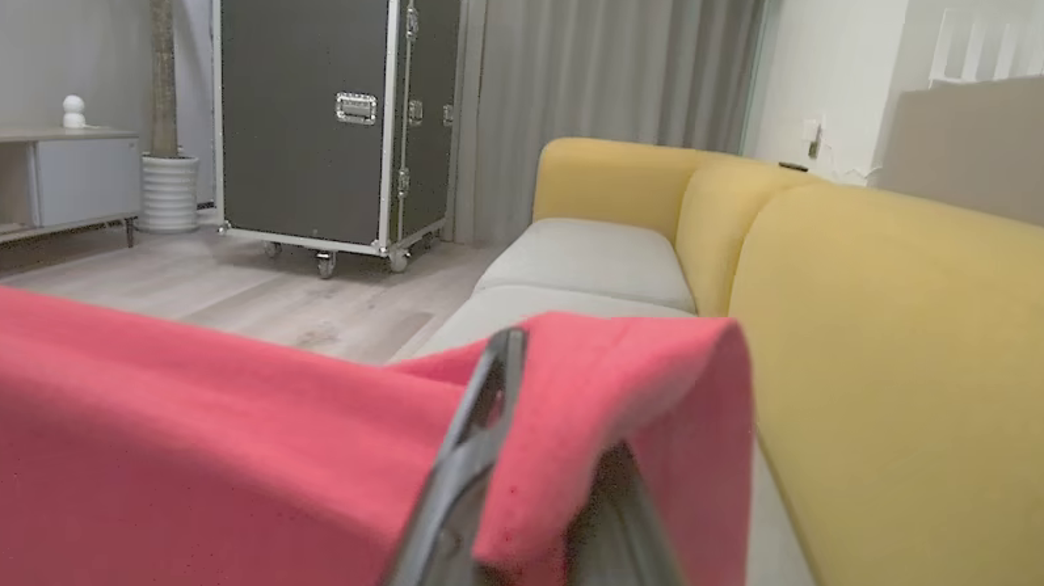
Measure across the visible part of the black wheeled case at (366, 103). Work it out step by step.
True size ≈ 103.6 cm
Opposite edges: (215, 96), (453, 107)
Size in the image = √((453 - 215)² + (107 - 96)²) = 238 px
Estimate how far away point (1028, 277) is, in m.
0.515
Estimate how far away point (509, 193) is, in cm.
357.0
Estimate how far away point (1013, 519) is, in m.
0.410
